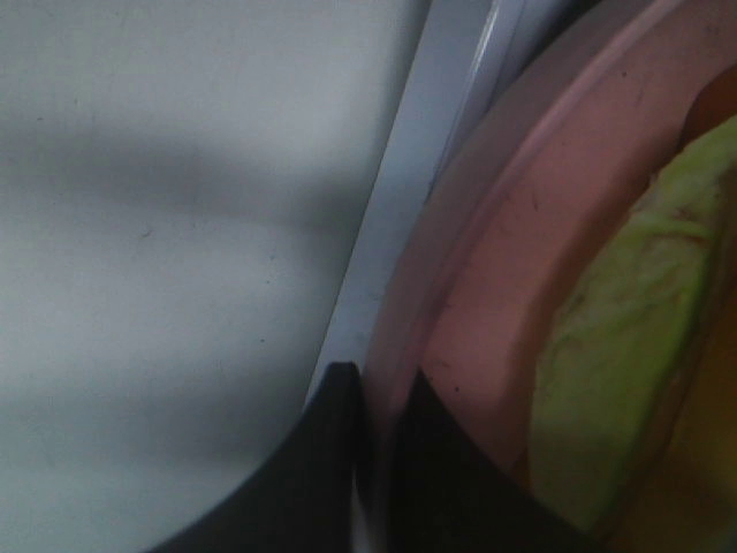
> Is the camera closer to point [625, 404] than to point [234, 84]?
Yes
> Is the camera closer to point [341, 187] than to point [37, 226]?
No
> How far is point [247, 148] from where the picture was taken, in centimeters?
16.7
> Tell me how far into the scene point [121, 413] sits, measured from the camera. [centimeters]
17.9
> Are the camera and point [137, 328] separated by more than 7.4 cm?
Yes
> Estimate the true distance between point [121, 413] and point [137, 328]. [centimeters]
2.9
